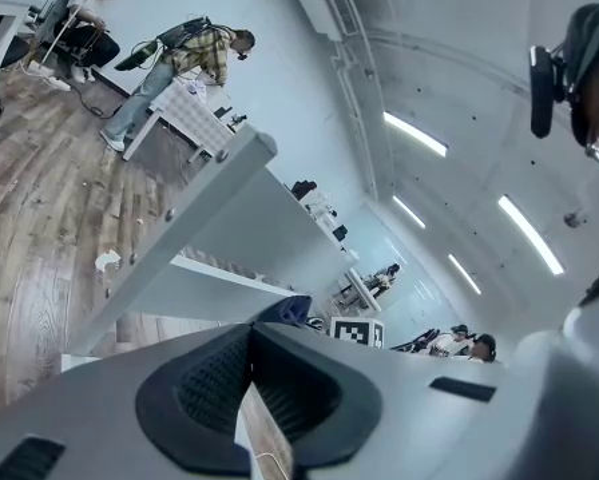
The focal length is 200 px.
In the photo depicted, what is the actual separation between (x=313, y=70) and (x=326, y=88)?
1.659 feet

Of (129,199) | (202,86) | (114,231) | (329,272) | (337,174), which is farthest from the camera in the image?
(337,174)

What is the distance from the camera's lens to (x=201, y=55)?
1.115 metres

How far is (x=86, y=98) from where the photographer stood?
96.9 centimetres

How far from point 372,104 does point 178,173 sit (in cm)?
407.0

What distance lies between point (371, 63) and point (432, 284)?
533.9 centimetres

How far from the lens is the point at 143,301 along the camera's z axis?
175 mm

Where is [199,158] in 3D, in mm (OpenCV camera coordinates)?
(-1506, -1285, 2725)

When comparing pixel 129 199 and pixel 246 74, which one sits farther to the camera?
pixel 246 74

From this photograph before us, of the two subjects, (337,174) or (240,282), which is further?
(337,174)

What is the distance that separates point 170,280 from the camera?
17.7cm

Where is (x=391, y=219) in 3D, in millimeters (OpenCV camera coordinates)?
(2754, -575, 6025)

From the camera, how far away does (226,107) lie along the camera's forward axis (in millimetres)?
1459

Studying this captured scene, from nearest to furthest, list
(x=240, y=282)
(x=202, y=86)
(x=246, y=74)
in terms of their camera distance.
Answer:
(x=240, y=282) → (x=202, y=86) → (x=246, y=74)

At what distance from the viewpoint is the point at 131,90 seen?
5.497 feet

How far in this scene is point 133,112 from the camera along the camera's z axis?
1046 millimetres

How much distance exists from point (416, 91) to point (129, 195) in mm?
4321

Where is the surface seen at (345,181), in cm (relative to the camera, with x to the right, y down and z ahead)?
(139.0, -171.1, 590.7)

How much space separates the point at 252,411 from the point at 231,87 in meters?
3.714

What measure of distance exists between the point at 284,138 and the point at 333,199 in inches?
116.77

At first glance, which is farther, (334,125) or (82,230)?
(334,125)

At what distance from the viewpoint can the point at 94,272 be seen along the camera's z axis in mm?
571

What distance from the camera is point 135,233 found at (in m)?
0.900
